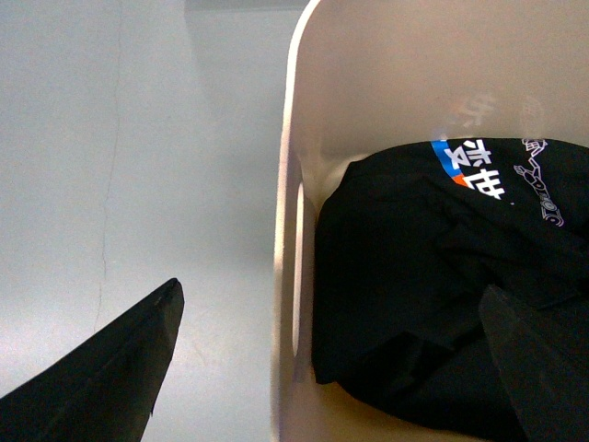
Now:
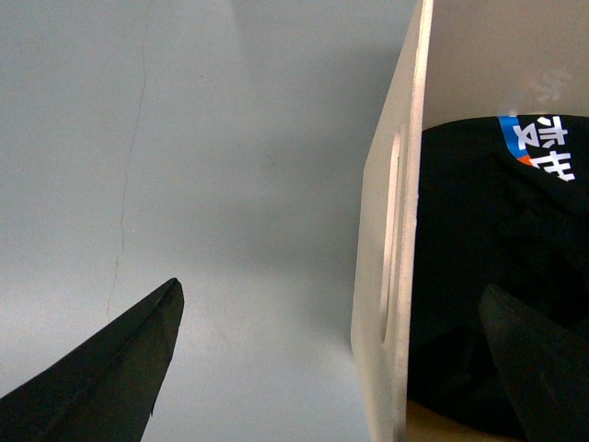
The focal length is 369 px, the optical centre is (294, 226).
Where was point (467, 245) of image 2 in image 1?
[408, 259]
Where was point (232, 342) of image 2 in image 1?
[207, 358]
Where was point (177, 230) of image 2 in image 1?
[152, 259]
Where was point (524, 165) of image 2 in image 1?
[454, 184]
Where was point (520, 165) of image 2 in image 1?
[450, 184]
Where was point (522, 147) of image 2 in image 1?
[456, 167]
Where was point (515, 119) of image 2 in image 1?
[445, 143]
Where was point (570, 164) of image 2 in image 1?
[499, 179]
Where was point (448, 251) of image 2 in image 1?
[391, 266]
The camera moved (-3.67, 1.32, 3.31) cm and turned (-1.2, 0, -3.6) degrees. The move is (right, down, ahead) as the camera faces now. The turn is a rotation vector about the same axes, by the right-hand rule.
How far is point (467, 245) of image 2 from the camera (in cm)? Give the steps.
Match in image 1: (408, 259)
Lens distortion: small
With the camera's turn undone = (408, 259) rotated by (1.2, 0, 3.6) degrees = (406, 258)
Disparity in x = 406 − 467 = -61 px
Pixels from centre = 406 − 294 = 112 px
Depth = (focal length × move right − pixels from centre × move ahead) ÷ disparity = (369 × (-3.67) − 112 × 3.31) ÷ (-61) = (-1354.23 − 370.72) ÷ (-61) = -1724.95 ÷ (-61) = 28.3 cm
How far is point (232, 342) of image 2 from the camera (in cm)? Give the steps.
Match in image 1: (207, 358)
Lens distortion: small
With the camera's turn undone = (207, 358) rotated by (1.2, 0, 3.6) degrees = (200, 344)
Disparity in x = 200 − 232 = -32 px
Pixels from centre = 200 − 294 = -94 px
Depth = (focal length × move right − pixels from centre × move ahead) ÷ disparity = (369 × (-3.67) − (-94) × 3.31) ÷ (-32) = (-1354.23 − (-311.14)) ÷ (-32) = -1043.09 ÷ (-32) = 32.6 cm
